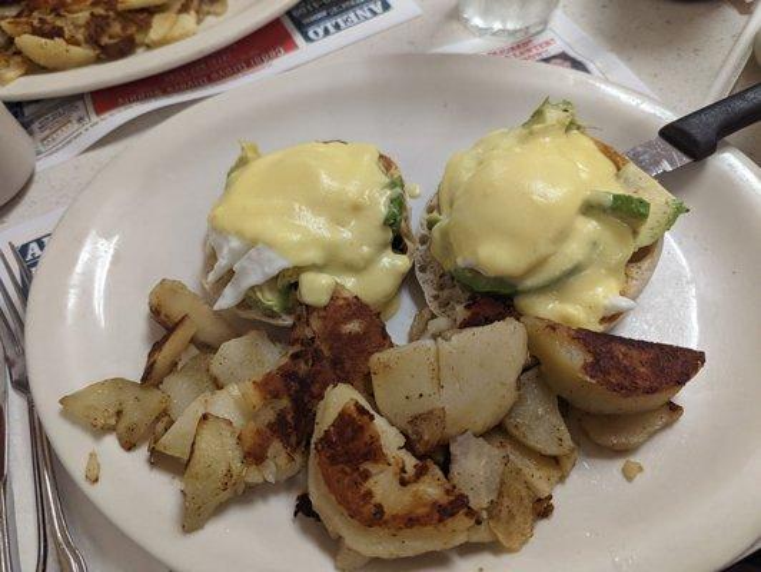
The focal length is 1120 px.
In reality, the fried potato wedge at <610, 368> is 1.1 inches wide.
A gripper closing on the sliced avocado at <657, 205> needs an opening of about 0.8 inches.
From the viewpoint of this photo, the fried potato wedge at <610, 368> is 15.7 inches away.
